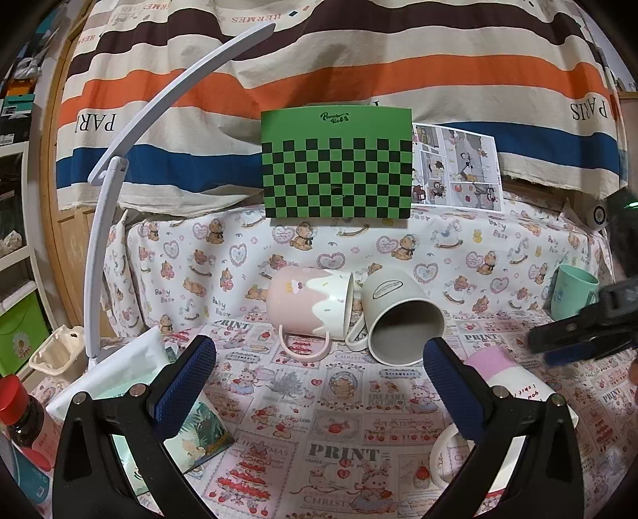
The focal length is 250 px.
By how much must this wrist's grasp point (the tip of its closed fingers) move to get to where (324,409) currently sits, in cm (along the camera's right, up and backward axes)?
(0.6, -9.0, -5.9)

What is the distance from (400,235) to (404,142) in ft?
0.371

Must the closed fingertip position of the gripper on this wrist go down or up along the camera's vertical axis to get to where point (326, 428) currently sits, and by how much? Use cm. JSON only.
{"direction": "down", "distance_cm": 9.7}

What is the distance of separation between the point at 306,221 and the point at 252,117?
18.0 cm

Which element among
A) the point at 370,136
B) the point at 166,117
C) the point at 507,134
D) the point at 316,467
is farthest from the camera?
the point at 507,134

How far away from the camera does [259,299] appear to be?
33.1 cm

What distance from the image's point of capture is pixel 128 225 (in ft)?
1.096

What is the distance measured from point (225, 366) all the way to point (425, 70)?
21.23 inches

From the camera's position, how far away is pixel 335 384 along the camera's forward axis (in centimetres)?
21.9

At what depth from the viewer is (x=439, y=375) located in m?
0.087

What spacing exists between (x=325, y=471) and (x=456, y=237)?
0.296 m

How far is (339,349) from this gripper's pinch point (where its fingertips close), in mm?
154

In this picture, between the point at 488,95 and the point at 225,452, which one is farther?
the point at 488,95

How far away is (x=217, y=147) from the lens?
302 millimetres

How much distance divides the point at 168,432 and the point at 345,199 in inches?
10.26

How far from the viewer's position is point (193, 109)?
0.260 m

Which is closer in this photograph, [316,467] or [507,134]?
[316,467]

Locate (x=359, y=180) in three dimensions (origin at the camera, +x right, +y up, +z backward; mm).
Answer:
(46, 95, -257)

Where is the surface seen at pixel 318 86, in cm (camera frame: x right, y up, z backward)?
(0.1, 26.6, -29.2)

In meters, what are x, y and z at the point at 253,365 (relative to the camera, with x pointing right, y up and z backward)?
(-0.070, -0.106, -0.244)

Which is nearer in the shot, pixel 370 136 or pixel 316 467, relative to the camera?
pixel 316 467

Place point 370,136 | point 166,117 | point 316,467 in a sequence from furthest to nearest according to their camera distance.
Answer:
point 166,117 > point 370,136 > point 316,467

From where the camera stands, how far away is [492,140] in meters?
0.338

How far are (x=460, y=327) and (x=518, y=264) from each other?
13.7 cm

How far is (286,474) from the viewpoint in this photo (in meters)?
0.127

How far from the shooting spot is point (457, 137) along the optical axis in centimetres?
34.7

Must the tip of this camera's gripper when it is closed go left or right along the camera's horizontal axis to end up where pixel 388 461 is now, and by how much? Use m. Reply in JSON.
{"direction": "right", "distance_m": 0.052}
